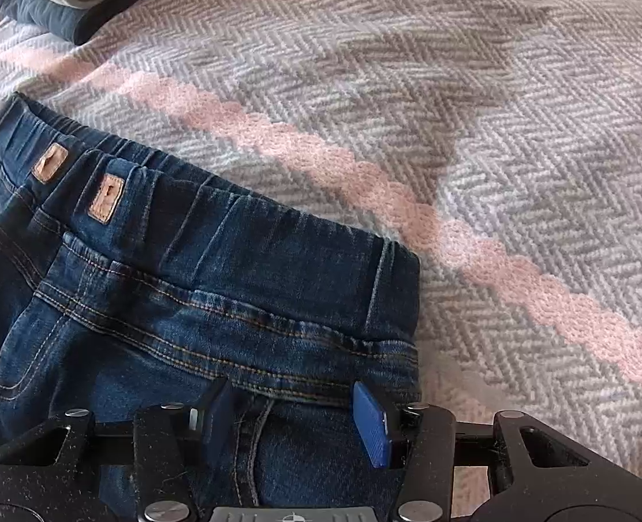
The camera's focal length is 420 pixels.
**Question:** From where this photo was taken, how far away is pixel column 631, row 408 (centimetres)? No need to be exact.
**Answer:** ~15 centimetres.

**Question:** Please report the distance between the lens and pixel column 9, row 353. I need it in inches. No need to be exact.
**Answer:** ~7 inches.

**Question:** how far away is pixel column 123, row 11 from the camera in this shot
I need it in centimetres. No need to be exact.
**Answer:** ~29 centimetres.

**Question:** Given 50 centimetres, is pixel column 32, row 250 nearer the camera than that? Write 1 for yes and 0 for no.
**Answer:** 1

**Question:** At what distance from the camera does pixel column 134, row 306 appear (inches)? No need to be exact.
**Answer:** ~7 inches.

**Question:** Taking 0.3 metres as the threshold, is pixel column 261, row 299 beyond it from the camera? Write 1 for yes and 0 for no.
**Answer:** 0

